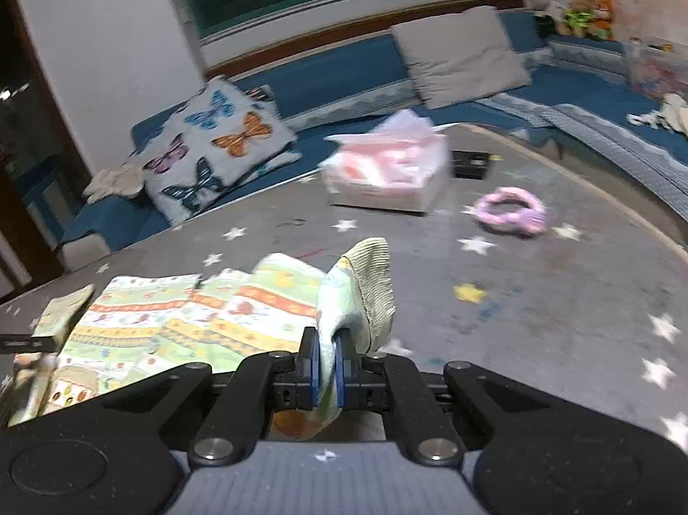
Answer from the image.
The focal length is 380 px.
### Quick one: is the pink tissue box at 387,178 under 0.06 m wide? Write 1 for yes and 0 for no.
0

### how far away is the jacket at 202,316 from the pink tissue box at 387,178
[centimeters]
22.7 cm

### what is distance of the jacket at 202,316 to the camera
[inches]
13.2 in

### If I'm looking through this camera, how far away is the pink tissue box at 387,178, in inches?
15.1 in

